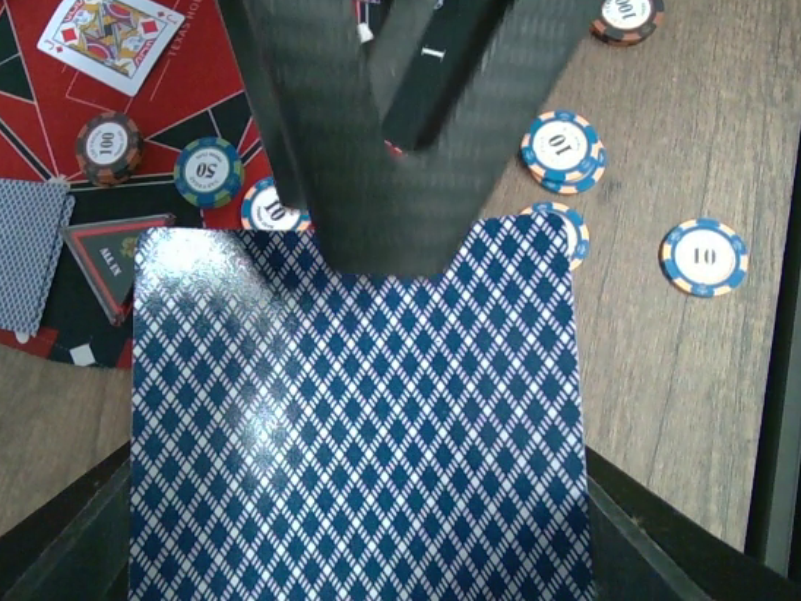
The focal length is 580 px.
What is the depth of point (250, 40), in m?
0.136
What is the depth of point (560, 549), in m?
0.069
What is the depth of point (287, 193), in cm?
14.5
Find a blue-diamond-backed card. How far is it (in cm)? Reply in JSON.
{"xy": [348, 436], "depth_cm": 7.5}
